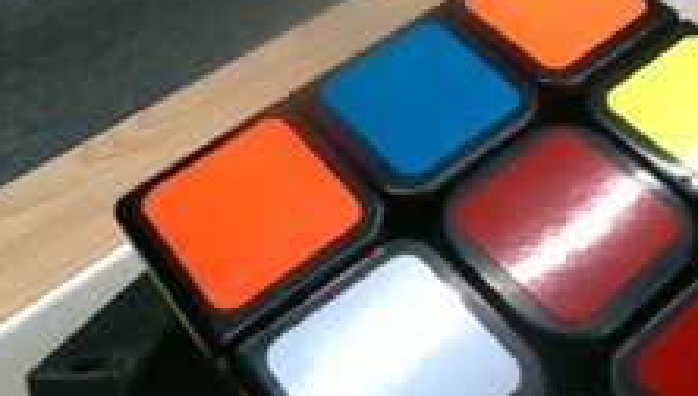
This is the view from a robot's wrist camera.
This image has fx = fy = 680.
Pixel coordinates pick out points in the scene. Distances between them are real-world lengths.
The spot at (89, 152) and the spot at (117, 278) are 0.222 m apart.
The distance separating the spot at (454, 177) and the spot at (284, 51) is roughly 0.314 m.
Along the optical axis, the spot at (89, 121) is offset behind the spot at (284, 51) by 0.798 m.
The photo places the spot at (23, 4) at a depth of 1.303 m.
The spot at (454, 177) sits 0.054 m from the camera.
